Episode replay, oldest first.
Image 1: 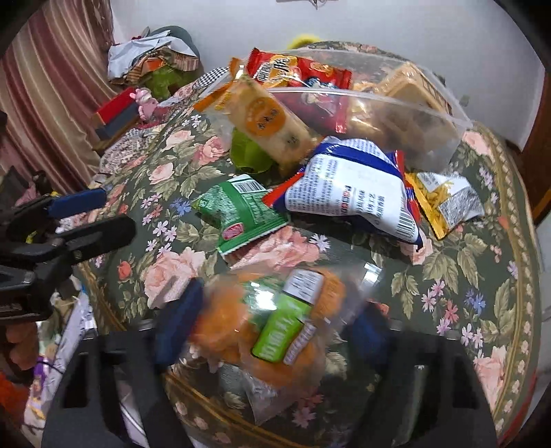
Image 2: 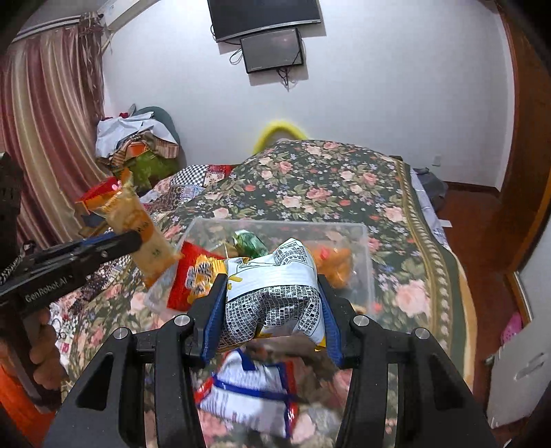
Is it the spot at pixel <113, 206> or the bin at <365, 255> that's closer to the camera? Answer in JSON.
{"result": "spot at pixel <113, 206>"}
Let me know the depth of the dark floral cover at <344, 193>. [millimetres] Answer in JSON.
{"result_mm": 539}
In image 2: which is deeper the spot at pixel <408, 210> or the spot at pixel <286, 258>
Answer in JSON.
{"result": "spot at pixel <408, 210>"}
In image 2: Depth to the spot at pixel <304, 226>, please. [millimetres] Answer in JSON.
{"result_mm": 280}
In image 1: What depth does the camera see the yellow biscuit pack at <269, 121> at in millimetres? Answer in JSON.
{"result_mm": 130}
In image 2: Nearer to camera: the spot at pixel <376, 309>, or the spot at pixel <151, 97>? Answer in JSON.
{"result": "spot at pixel <376, 309>"}
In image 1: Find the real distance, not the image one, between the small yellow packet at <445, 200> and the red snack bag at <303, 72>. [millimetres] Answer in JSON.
{"result_mm": 166}
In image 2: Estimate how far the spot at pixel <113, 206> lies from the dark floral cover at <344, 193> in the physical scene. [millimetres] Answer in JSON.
{"result_mm": 523}
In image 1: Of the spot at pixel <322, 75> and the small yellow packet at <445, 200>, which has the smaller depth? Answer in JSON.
{"result": "small yellow packet at <445, 200>"}
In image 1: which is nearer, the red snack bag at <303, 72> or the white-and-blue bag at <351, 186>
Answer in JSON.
{"result": "white-and-blue bag"}
